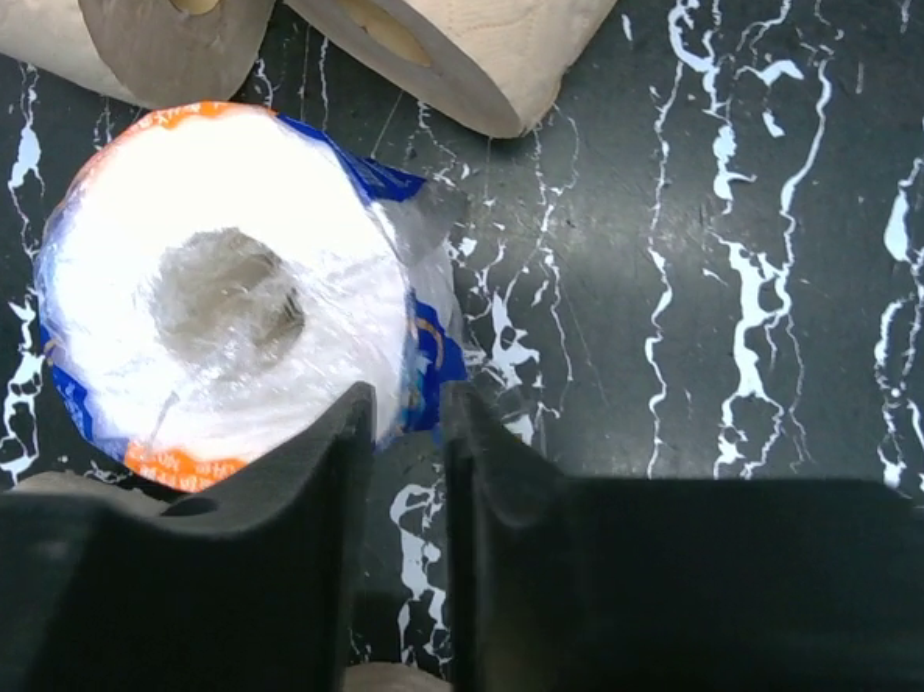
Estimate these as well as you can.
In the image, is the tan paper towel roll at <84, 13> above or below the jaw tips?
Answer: The tan paper towel roll at <84, 13> appears above the jaw tips in the image.
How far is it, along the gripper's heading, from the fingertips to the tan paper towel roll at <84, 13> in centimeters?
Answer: The tan paper towel roll at <84, 13> is 9.3 centimetres ahead.
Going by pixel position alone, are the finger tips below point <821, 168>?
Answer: Yes.
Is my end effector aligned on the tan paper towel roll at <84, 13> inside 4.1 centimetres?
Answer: no
